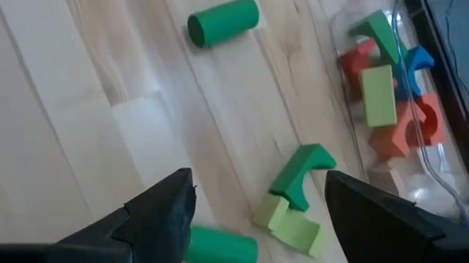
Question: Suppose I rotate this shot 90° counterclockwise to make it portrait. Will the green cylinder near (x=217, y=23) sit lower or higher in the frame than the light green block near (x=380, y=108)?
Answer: lower

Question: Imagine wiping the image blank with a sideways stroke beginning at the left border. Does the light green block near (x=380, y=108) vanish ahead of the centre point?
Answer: no

